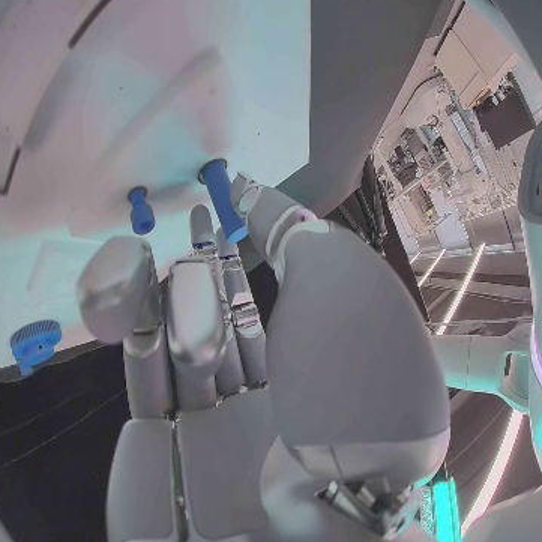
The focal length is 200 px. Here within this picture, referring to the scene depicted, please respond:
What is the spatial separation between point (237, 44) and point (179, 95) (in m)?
0.03

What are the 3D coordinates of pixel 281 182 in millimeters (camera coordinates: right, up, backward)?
(12, 83, -228)

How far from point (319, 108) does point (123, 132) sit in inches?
5.60

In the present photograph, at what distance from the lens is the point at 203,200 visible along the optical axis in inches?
6.20

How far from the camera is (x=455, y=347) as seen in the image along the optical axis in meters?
0.30

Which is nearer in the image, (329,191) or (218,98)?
(218,98)

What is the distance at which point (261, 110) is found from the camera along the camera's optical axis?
0.12 meters

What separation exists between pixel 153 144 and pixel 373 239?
667 millimetres

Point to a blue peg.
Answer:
[222, 197]

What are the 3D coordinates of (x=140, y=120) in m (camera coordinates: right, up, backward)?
(-0.059, 0.053, -0.071)

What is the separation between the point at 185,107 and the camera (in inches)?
3.19

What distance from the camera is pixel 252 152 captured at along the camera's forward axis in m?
0.15

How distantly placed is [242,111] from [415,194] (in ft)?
13.12

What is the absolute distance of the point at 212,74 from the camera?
0.07 m

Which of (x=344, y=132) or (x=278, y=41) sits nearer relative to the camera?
(x=278, y=41)

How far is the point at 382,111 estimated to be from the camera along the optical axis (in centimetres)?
20.7

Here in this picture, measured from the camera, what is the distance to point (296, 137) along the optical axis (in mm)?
164

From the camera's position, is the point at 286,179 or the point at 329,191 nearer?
the point at 286,179
